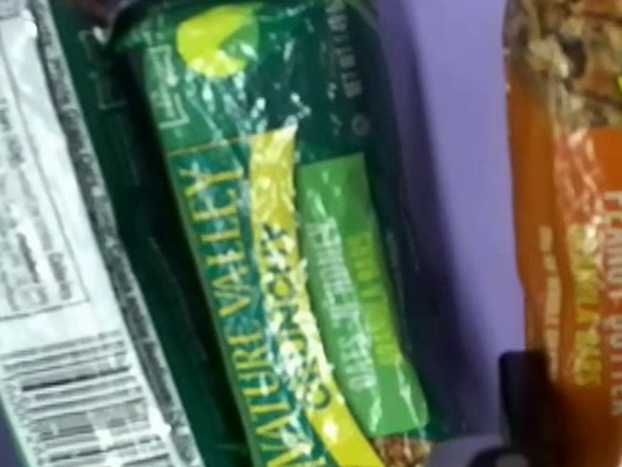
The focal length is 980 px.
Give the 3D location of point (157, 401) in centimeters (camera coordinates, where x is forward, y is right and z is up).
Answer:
(19.0, -2.8, -3.2)

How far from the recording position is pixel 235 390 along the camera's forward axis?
19.1 centimetres

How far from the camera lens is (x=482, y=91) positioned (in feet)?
0.639

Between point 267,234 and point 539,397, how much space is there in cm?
5.9

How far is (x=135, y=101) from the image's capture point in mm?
193

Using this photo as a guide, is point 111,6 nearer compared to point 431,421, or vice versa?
point 431,421

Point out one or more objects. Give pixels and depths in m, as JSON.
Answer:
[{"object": "green wrapped granola bar", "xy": [292, 224], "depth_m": 0.178}]

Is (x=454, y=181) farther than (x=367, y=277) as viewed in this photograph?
Yes

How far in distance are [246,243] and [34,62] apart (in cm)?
4.7

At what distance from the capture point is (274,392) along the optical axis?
0.186m

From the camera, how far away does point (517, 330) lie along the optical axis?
0.203 m

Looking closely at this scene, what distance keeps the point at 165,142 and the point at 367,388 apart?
0.057 metres

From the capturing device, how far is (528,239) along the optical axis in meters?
0.151

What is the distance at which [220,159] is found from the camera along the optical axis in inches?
7.04

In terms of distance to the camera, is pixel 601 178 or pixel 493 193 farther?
pixel 493 193

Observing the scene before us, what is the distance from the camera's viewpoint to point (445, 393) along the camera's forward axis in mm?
193

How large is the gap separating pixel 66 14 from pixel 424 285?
0.081m

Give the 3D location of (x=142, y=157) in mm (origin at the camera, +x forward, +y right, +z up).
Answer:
(194, -31, 14)
